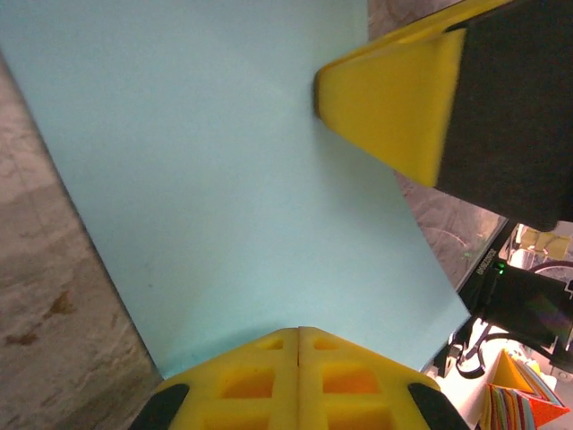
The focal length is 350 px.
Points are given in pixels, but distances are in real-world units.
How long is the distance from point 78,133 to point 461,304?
1.057 feet

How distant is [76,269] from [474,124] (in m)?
0.087

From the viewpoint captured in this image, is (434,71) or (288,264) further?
(288,264)

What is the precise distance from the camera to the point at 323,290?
5.31 inches

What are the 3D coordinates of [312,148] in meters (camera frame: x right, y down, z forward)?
(0.006, -0.021, 0.108)

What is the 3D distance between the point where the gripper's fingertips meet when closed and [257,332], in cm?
2.3

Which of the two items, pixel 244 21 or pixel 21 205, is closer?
pixel 21 205

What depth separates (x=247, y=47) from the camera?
0.267 ft

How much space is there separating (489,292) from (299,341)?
304 millimetres

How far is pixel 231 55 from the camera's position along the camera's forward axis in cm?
7.9

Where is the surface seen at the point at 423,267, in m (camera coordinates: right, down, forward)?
(0.081, 0.031, 0.212)

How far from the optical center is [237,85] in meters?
0.082

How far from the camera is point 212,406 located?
58 mm

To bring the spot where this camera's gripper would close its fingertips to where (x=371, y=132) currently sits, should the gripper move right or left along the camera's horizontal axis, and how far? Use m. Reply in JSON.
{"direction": "right", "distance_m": 0.019}

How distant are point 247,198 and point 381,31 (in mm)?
76

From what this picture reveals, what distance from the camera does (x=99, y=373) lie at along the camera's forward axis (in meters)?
0.075

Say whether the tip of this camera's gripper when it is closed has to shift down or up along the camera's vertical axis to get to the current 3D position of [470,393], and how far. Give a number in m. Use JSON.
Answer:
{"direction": "down", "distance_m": 0.228}

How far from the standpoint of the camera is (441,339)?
0.289 m

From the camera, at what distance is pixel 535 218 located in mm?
85

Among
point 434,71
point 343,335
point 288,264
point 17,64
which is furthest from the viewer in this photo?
point 343,335

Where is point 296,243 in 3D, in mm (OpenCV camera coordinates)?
(2, 9, 115)

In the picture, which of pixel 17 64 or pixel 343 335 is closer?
pixel 17 64

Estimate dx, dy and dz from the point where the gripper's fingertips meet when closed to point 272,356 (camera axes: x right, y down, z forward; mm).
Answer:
(-5, -5, -19)

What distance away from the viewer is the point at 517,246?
0.427 metres

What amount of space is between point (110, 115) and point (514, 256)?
481mm

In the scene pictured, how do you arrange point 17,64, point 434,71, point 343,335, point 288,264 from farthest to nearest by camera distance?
point 343,335
point 288,264
point 434,71
point 17,64

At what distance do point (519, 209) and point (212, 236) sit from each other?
76mm
